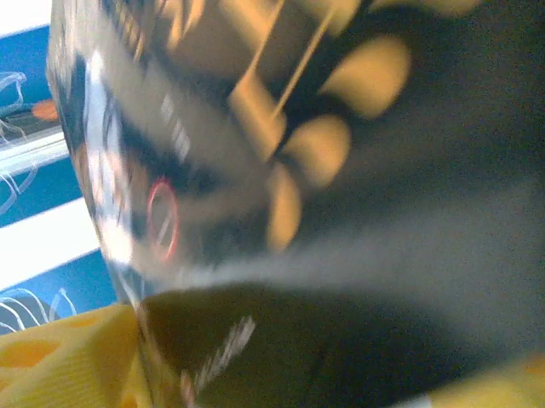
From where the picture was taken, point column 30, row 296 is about 63 cm away.
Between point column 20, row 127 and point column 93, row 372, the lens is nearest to point column 93, row 372.
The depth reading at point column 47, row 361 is 6 cm.
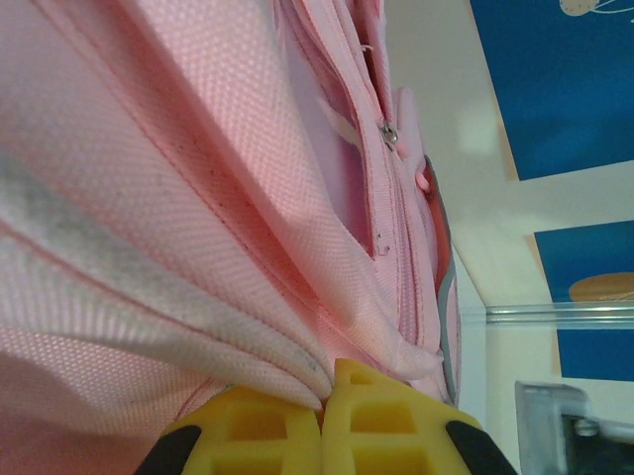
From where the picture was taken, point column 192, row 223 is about 6 cm away.
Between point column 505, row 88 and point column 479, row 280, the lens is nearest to point column 505, row 88.
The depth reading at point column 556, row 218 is 58 cm.
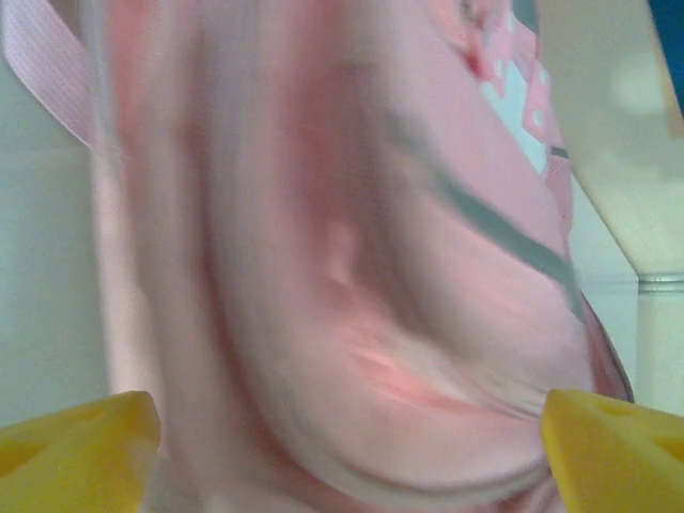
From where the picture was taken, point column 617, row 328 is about 66 cm away.
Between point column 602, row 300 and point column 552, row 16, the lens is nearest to point column 552, row 16.
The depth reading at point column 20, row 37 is 15 cm.
